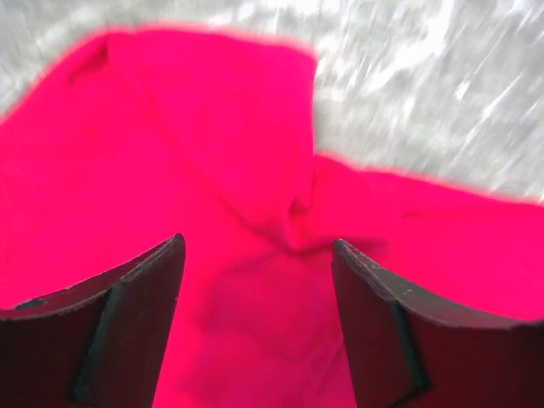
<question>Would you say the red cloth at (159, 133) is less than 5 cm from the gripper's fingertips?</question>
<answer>no</answer>
